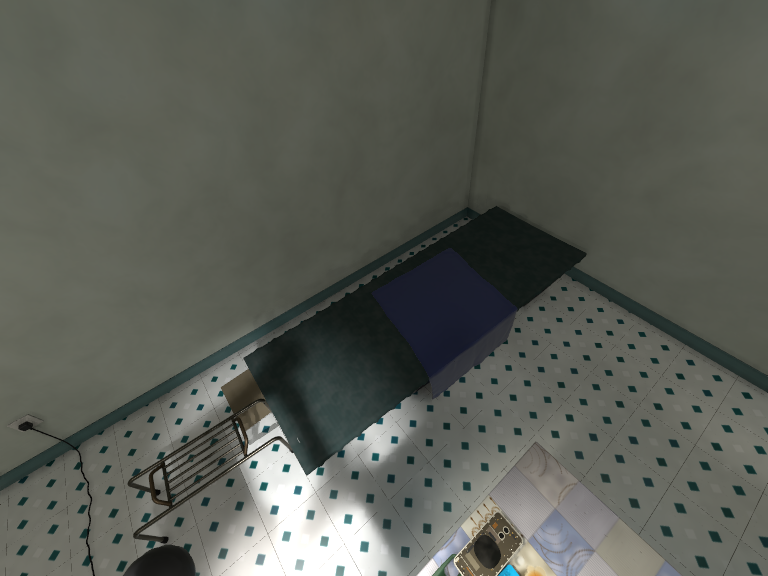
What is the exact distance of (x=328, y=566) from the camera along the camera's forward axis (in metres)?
1.31

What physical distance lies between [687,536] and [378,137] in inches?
88.50

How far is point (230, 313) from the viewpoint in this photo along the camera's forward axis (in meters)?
1.86

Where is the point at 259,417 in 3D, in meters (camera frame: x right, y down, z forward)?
(-0.676, 0.703, 1.749)

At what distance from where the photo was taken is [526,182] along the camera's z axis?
6.917 feet

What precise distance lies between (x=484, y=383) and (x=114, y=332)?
6.119 ft

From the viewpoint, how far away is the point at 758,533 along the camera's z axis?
125.4 centimetres

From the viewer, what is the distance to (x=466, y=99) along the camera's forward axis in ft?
6.60

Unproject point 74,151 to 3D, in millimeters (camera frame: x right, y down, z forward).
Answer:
(-1053, -464, 1096)

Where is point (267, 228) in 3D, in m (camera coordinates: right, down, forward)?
(-0.613, -0.313, 1.696)

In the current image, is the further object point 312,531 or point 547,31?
point 547,31

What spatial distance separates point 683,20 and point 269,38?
1.56 m

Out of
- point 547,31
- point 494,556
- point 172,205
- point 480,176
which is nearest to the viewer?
point 494,556

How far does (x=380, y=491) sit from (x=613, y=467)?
1052mm

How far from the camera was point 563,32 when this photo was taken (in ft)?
5.02

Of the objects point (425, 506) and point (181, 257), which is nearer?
point (425, 506)

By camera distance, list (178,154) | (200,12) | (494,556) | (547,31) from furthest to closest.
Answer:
(547,31)
(178,154)
(200,12)
(494,556)

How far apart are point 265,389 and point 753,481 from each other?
214.9 centimetres

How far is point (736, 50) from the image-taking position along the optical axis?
114.1 cm

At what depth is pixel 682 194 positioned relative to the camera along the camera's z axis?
147.3 centimetres

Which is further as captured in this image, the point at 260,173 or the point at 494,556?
the point at 260,173

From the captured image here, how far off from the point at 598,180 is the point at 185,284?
2.22 metres

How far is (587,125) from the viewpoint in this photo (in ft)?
5.40
